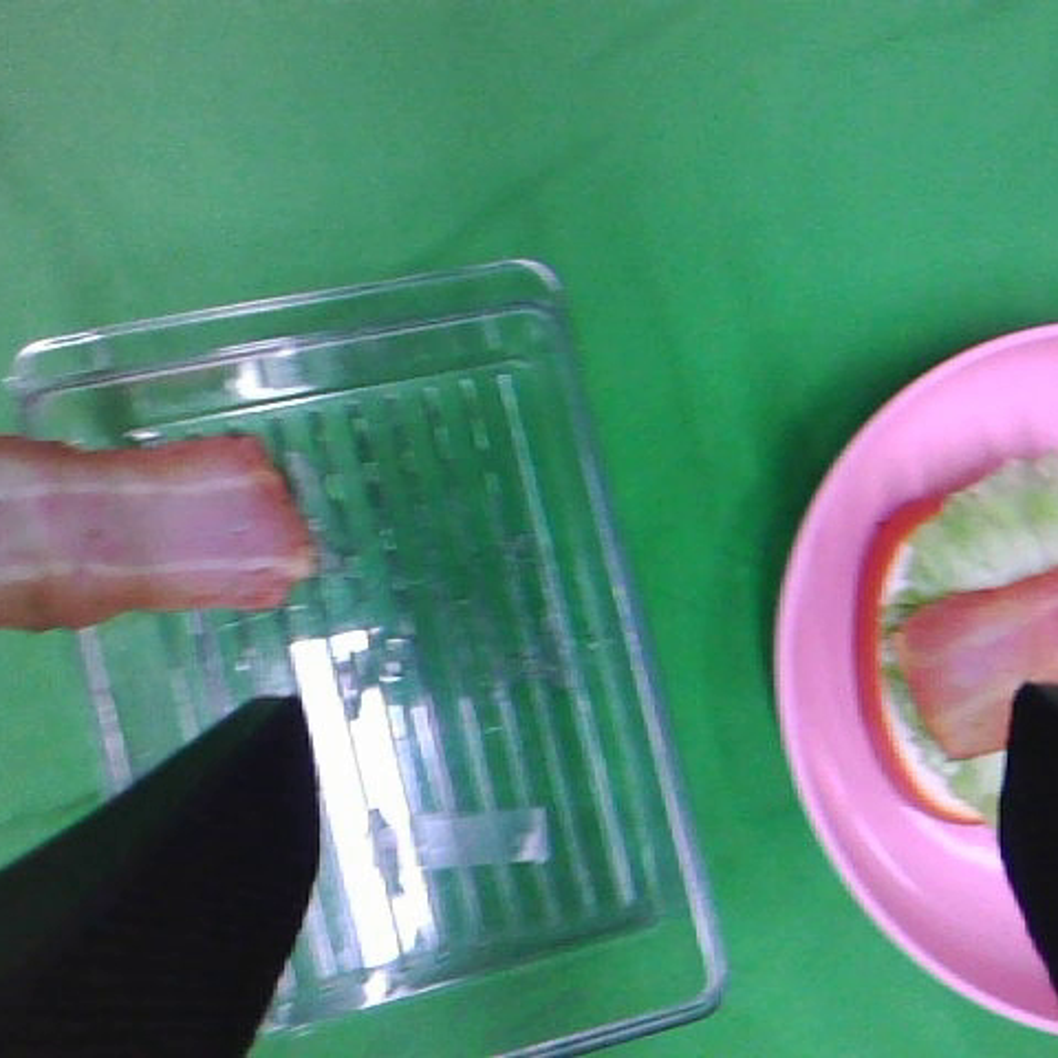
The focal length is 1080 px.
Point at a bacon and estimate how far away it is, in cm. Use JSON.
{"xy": [76, 538], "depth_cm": 26.0}
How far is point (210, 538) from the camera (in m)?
0.305
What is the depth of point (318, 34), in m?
0.322
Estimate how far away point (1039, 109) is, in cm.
36.2
